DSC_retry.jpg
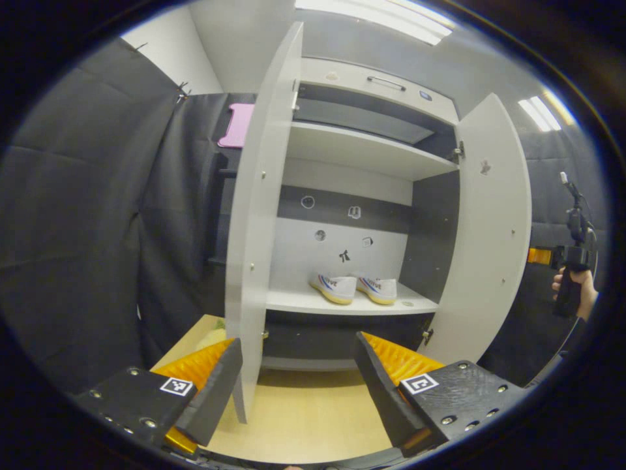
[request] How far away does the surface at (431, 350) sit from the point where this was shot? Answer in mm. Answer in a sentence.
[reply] It's roughly 507 mm from the lens.
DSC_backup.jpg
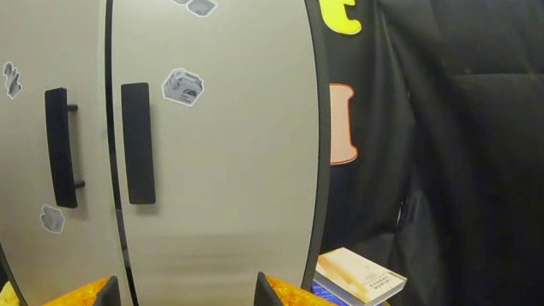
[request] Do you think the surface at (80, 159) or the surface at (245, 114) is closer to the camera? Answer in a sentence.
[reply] The surface at (80, 159) sits closer.
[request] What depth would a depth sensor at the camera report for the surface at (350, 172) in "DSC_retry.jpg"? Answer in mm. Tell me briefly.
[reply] About 743 mm from the camera.
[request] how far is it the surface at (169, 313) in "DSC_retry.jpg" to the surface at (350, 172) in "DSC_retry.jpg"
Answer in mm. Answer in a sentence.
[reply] It's about 1155 mm.
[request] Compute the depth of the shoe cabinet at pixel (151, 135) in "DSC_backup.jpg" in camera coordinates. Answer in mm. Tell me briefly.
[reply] Somewhere near 240 mm.
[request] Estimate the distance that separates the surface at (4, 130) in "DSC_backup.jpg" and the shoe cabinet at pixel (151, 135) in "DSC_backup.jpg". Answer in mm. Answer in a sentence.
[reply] The distance is about 196 mm.
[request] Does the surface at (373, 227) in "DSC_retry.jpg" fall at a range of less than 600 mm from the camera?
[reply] No
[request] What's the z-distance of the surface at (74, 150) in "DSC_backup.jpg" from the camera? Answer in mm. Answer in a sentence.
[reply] I'd say 224 mm.
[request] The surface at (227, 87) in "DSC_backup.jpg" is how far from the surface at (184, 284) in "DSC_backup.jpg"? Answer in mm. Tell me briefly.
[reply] Roughly 273 mm.
